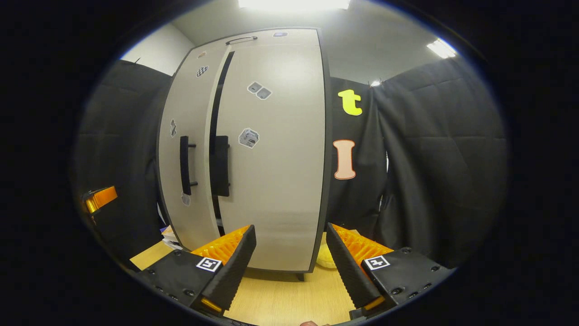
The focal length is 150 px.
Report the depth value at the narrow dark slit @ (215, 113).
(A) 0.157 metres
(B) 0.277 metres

B

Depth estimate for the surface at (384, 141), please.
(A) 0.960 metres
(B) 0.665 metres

A

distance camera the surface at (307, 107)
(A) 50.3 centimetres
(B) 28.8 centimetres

B

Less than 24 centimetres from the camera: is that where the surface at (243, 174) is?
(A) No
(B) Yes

A

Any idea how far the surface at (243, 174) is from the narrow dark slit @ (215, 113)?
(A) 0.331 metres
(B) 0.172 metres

B

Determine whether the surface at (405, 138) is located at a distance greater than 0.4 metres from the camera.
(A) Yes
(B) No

A

